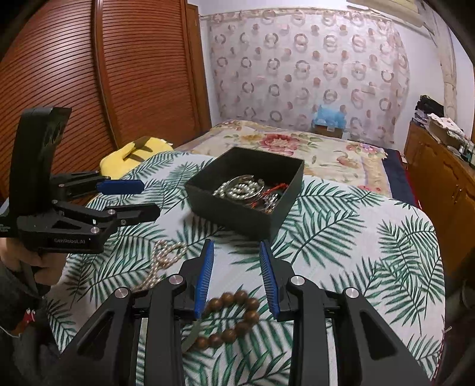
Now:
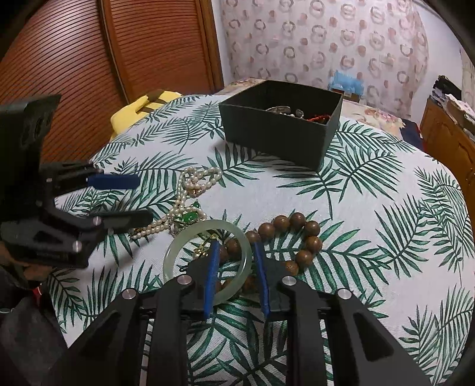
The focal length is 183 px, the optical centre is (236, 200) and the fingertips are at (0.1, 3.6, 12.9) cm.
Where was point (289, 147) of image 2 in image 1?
[243, 227]
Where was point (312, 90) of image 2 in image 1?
[274, 158]
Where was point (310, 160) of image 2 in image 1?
[262, 236]
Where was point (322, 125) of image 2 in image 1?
[267, 211]
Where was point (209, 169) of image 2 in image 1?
[177, 244]
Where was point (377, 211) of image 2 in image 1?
[322, 282]
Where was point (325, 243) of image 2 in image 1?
[264, 314]
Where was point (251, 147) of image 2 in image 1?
[214, 222]
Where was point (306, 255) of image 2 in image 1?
[243, 326]
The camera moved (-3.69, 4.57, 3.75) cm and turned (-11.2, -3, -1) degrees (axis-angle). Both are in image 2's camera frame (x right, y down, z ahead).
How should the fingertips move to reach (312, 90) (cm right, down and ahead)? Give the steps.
Match in image 1: (274, 158)
Lens distortion: too large to triangulate
Estimated depth ≈ 22.0 cm
Right of the camera ≈ 11.3 cm
Down from the camera ≈ -16.4 cm
From the fingertips = (right, down, depth) − fingertips = (11.3, -16.4, 22.0) − (0.1, 3.6, 12.9) = (11.2, -20.0, 9.1) cm
Would the fingertips close on that exact spot? no
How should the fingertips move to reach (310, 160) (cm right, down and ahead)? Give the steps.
Match in image 1: (262, 236)
Lens distortion: too large to triangulate
Estimated depth ≈ 17.9 cm
Right of the camera ≈ 7.7 cm
Down from the camera ≈ -4.2 cm
From the fingertips = (right, down, depth) − fingertips = (7.7, -4.2, 17.9) − (0.1, 3.6, 12.9) = (7.6, -7.8, 5.0) cm
Would the fingertips close on that exact spot? no
